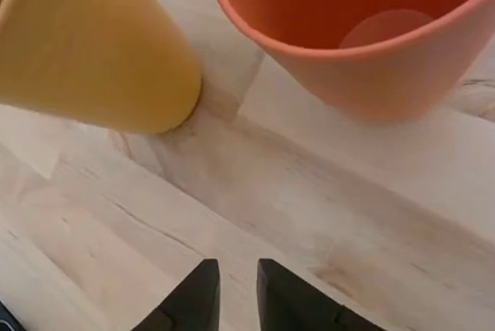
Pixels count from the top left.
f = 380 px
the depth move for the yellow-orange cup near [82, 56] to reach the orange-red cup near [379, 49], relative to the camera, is closer
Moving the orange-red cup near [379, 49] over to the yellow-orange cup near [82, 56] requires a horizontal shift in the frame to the left.
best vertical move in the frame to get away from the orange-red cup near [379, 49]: down
